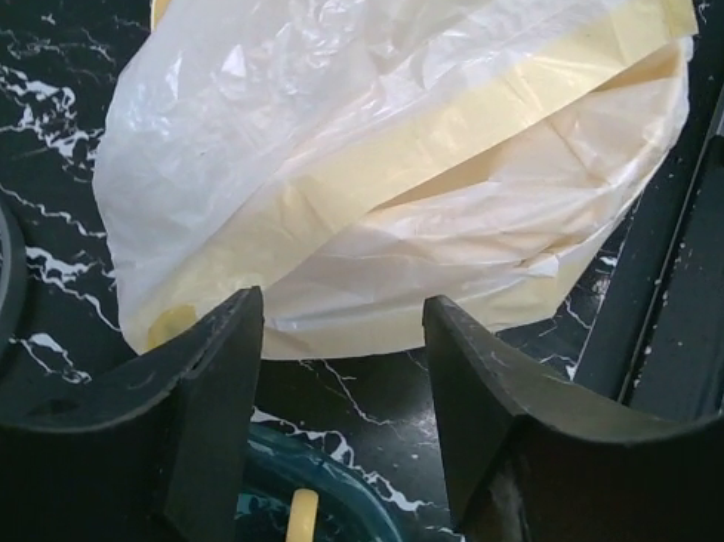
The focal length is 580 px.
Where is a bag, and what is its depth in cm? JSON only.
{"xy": [394, 68], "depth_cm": 21.5}
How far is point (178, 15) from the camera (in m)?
0.200
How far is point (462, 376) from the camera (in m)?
0.101
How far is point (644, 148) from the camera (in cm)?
22.2
